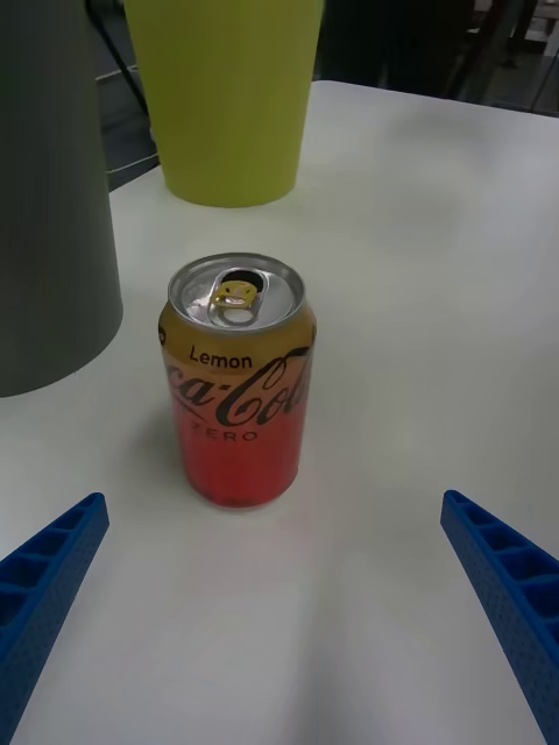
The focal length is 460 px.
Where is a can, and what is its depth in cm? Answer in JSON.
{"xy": [238, 382], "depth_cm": 17.6}
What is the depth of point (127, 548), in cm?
23.4
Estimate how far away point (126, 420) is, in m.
0.292
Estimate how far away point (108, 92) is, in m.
3.378
